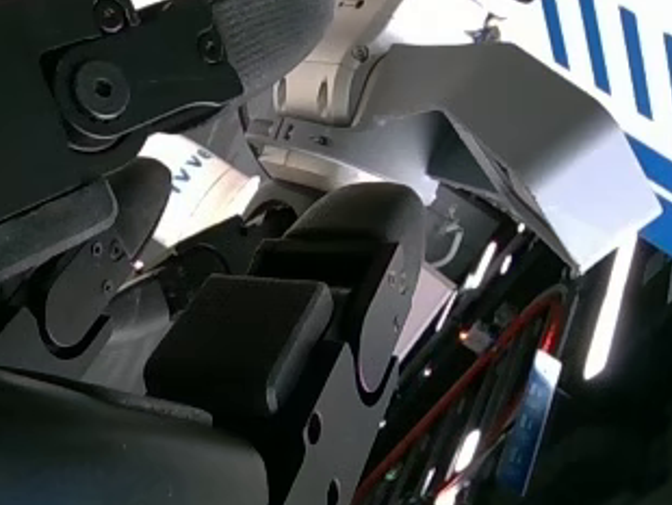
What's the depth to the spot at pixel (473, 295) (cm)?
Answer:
479.8 cm
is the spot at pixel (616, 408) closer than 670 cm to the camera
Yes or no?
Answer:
yes
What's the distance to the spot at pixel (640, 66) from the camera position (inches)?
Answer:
43.3 in
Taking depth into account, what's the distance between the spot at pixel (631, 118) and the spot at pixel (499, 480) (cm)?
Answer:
318.3 cm
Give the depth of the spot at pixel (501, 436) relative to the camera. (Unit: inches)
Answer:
171.0 in
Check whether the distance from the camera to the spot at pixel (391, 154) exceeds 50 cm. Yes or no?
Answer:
no
